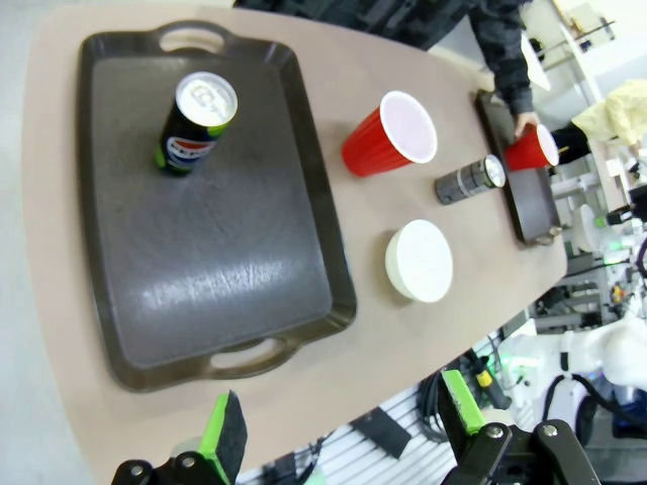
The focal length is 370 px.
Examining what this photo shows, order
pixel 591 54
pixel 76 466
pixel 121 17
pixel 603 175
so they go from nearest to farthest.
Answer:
pixel 76 466 < pixel 121 17 < pixel 603 175 < pixel 591 54

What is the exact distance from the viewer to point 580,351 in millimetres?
711

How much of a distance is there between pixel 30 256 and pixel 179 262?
0.154 meters

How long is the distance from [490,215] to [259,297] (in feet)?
1.772

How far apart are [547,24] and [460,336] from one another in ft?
15.476

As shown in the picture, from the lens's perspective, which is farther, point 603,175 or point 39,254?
point 603,175

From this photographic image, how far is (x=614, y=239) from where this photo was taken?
2036 mm

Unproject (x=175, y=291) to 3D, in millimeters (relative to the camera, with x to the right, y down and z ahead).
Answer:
(-142, 42, 351)

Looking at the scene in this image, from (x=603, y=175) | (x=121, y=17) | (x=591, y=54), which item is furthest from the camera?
(x=591, y=54)

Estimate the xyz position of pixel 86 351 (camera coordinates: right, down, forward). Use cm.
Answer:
(-21.6, 9.5, 29.0)

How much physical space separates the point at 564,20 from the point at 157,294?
500.7 cm

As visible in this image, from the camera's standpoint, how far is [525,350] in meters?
0.843

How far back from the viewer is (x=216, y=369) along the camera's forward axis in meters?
0.358

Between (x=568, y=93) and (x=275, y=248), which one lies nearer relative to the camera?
(x=275, y=248)

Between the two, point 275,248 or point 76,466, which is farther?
point 275,248

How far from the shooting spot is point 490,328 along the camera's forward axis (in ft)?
2.069

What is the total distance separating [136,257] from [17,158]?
16.6 centimetres

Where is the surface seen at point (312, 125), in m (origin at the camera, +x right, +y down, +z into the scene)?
(-0.003, -0.160, 0.452)

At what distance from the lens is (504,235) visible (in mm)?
727

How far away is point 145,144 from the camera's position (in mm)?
354

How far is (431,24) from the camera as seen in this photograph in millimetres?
619

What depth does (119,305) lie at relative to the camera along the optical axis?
316 millimetres

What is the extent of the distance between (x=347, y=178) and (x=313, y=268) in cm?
14.8
